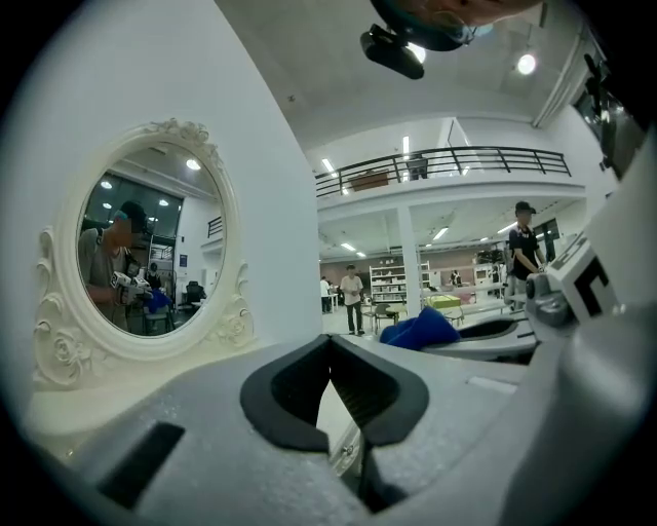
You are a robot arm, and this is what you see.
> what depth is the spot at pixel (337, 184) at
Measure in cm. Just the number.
348.7
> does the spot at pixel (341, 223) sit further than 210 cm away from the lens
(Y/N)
Y
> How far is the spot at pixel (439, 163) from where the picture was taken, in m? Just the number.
2.637
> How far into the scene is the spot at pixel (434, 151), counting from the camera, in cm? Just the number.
265.8
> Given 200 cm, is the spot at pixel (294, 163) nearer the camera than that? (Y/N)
Y
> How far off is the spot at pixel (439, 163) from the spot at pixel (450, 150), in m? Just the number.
0.480
